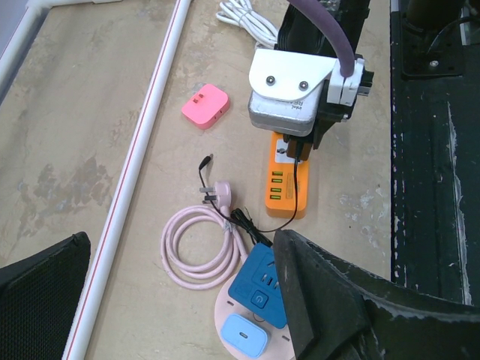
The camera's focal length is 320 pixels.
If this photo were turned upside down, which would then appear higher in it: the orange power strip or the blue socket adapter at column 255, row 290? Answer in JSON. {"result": "the blue socket adapter"}
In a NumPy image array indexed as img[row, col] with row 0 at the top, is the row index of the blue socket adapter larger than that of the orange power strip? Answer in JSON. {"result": "yes"}
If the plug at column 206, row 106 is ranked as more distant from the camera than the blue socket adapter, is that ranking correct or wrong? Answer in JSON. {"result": "correct"}
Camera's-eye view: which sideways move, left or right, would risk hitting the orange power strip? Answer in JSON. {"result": "right"}
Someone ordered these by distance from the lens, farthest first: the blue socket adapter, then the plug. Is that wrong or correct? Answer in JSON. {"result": "wrong"}
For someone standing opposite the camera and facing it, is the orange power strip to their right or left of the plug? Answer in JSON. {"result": "left"}
